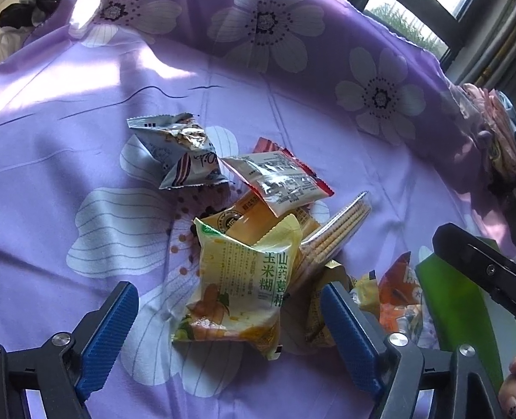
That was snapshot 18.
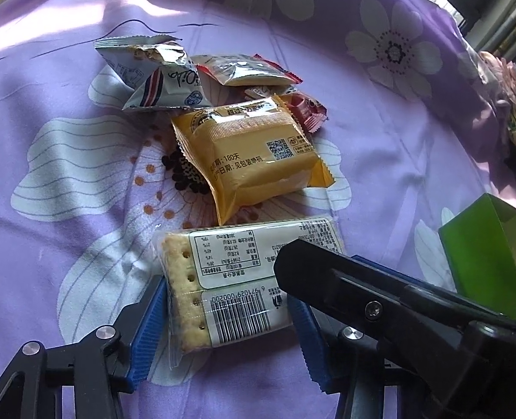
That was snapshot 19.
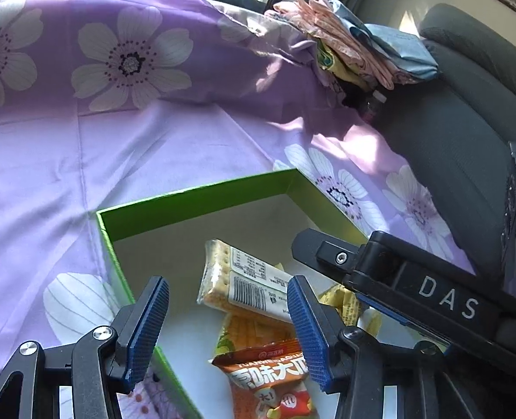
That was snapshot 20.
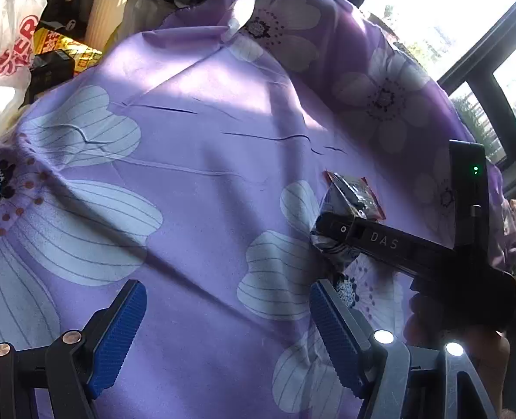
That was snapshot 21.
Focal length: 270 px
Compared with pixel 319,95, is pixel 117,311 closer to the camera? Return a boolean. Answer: True
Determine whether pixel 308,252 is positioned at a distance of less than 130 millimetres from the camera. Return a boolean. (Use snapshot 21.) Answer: False
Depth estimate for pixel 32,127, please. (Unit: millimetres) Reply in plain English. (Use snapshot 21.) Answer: Depth: 140 millimetres.
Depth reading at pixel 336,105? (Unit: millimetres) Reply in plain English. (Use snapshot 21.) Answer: 501 millimetres or so.
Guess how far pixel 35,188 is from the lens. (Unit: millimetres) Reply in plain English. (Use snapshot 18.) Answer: I'd estimate 157 millimetres.
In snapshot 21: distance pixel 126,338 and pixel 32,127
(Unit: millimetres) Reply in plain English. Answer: I get 172 millimetres.
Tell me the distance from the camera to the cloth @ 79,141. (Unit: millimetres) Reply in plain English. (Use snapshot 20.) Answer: Depth: 286 millimetres.
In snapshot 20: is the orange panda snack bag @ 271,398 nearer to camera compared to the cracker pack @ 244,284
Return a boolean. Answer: True
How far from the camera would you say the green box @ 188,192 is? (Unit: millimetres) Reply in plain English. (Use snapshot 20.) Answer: It's about 200 millimetres away.
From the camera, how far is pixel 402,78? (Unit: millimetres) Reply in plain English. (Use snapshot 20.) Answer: Estimated at 599 millimetres.
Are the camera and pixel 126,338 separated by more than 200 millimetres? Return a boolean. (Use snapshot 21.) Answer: False
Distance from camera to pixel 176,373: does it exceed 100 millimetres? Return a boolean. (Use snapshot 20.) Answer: True
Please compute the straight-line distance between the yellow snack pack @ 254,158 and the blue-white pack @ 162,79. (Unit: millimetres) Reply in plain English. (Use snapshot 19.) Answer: About 74 millimetres, straight-line.
